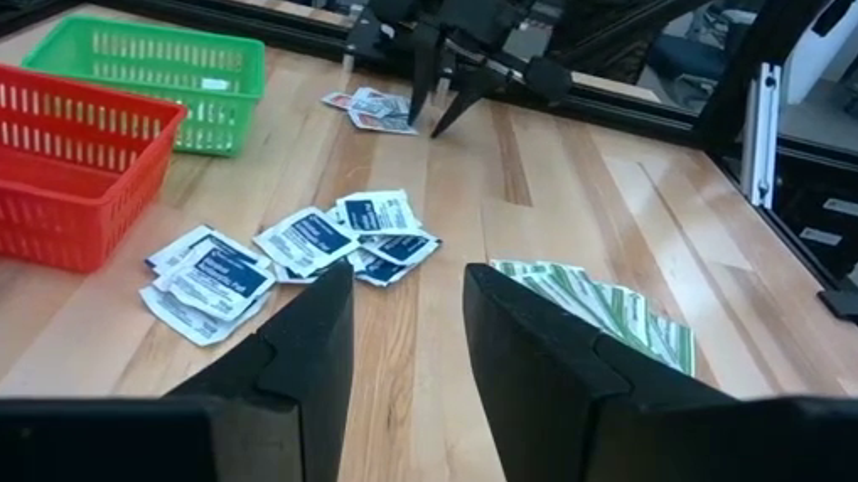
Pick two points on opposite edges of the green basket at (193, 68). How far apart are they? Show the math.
Real span ≈ 15.1 cm
Opposite edges: (22, 65), (257, 101)
Apparent span = √((257 − 22)² + (101 − 65)²) = 238 px
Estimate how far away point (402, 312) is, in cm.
31.0
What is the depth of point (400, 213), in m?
0.38
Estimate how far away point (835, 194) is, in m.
0.61
